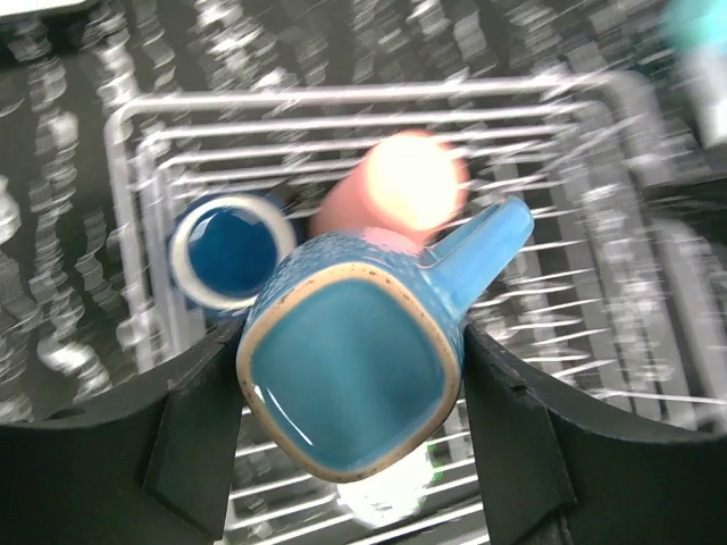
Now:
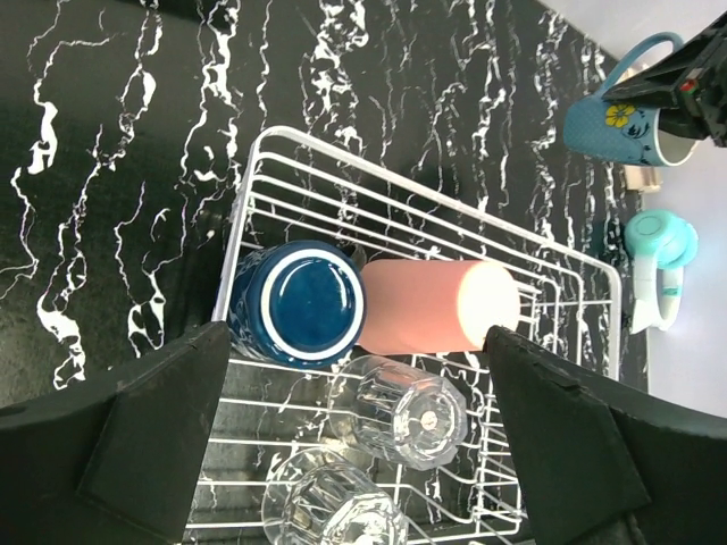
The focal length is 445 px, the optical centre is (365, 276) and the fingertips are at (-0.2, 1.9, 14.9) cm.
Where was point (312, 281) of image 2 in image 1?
[224, 233]
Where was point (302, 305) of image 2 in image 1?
[222, 257]
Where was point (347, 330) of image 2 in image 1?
[273, 266]
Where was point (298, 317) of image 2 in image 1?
[222, 269]
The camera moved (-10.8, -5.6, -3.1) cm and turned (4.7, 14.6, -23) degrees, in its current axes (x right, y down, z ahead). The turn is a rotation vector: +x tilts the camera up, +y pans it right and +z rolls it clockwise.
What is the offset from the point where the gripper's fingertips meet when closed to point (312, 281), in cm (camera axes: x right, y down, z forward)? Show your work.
In image 1: (224, 233)
Lens distortion: small
Corrected for the turn = (224, 233) rotated by (-4.7, -14.6, 23) degrees = (116, 185)
Parallax in x = 116 − 312 = -196 px
Pixels from centre = 116 − 365 = -249 px
Depth = (focal length × move right − pixels from centre × move ahead) / parallax = (445 × (-10.8) − (-249) × (-3.1)) / (-196) = (-4806 − 771.9) / (-196) = -5577.9 / (-196) = 28.5 cm
Right of the camera = (x − centre x) × depth / focal length = (312 − 365) × 28.5 / 445 = -3.4 cm
Down from the camera = (y − centre y) × depth / focal length = (281 − 276) × 28.5 / 445 = 0.3 cm
From the fingertips = (right, down, depth) − fingertips = (-3.4, 0.3, 28.5) − (-0.2, 1.9, 14.9) = (-3.2, -1.6, 13.6) cm
If I closed now, would that point be between the fingertips? no
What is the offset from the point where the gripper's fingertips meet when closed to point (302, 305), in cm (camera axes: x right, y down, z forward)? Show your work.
In image 1: (222, 257)
Lens distortion: small
Corrected for the turn = (222, 257) rotated by (-4.7, -14.6, 23) degrees = (102, 208)
Parallax in x = 102 − 302 = -200 px
Pixels from centre = 102 − 365 = -263 px
Depth = (focal length × move right − pixels from centre × move ahead) / parallax = (445 × (-10.8) − (-263) × (-3.1)) / (-200) = (-4806 − 815.3) / (-200) = -5621.3 / (-200) = 28.1 cm
Right of the camera = (x − centre x) × depth / focal length = (302 − 365) × 28.1 / 445 = -4.0 cm
Down from the camera = (y − centre y) × depth / focal length = (305 − 276) × 28.1 / 445 = 1.8 cm
From the fingertips = (right, down, depth) − fingertips = (-4.0, 1.8, 28.1) − (-0.2, 1.9, 14.9) = (-3.8, -0.1, 13.2) cm
If I closed now, would that point be between the fingertips? no
